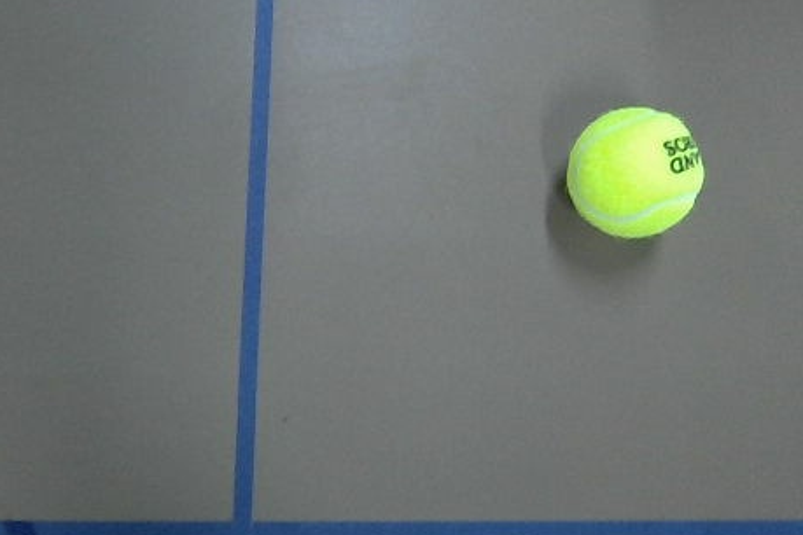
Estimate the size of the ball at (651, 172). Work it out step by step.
Physical size ≈ 6.6 cm
Edges: (567, 172), (704, 172)
Apparent size = 704 − 567 = 137 px
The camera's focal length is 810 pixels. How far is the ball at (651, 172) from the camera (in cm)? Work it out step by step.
Distance = focal length × physical size ÷ apparent size = 810 × 6.6 ÷ 137 = 39.0 cm
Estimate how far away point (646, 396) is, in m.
0.443
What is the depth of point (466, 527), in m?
0.424
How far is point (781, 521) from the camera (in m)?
0.436
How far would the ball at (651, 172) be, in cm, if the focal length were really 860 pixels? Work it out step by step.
Distance = focal length × physical size ÷ apparent size = 860 × 6.6 ÷ 137 = 41.4 cm
